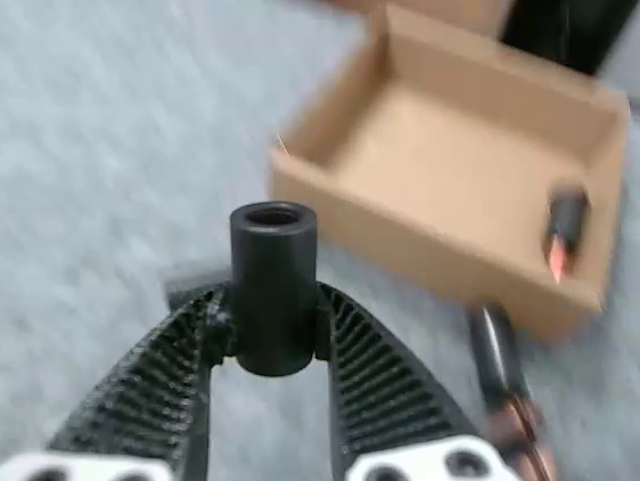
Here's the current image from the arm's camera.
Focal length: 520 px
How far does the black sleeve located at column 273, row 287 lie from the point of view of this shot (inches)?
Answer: That's 4.5 inches.
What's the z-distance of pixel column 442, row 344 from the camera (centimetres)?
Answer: Approximately 24.2 centimetres.
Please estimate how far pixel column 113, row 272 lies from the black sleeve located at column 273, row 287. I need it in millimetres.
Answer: It's about 164 millimetres.
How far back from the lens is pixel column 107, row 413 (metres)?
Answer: Its depth is about 0.088 metres.
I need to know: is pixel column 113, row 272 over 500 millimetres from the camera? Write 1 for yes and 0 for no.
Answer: 0
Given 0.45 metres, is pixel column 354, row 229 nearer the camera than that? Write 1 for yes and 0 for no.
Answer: 1
